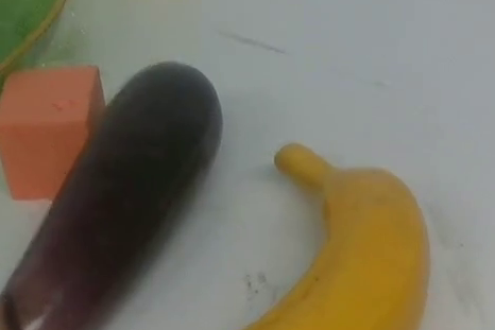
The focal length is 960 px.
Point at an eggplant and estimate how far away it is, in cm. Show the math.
Location: (148, 154)
Edge pixels: (30, 242), (120, 298)
Size in pixels = sqrt((120 - 30)^2 + (298 - 242)^2) = 106 px
Physical size ≈ 3.4 cm
Distance = focal length * physical size / size in pixels = 960 * 3.4 / 106 = 30.8 cm
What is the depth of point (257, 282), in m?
0.325
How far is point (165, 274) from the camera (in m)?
0.333
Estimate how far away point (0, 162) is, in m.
0.391
